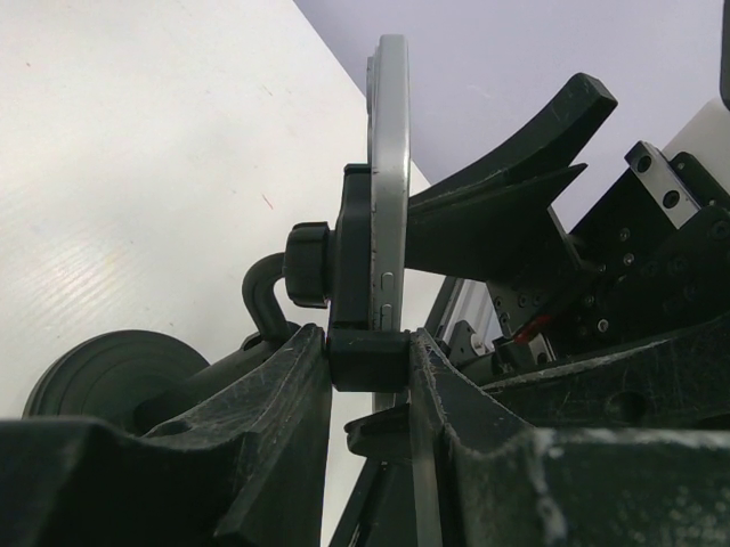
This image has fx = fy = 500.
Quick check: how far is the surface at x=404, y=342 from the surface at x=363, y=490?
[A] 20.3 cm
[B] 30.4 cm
B

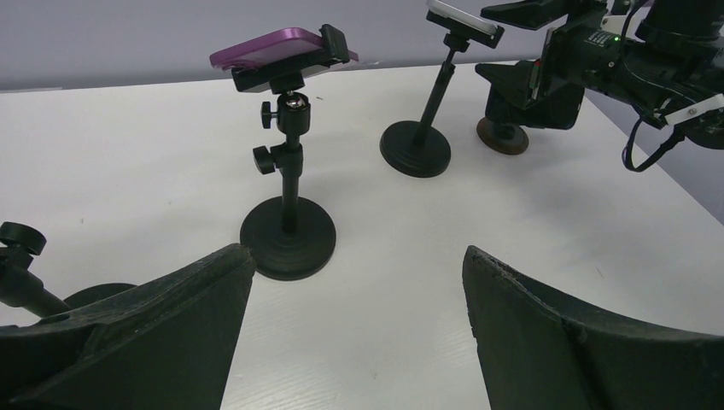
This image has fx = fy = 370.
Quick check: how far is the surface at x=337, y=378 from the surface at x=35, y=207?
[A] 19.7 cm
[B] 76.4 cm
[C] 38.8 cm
C

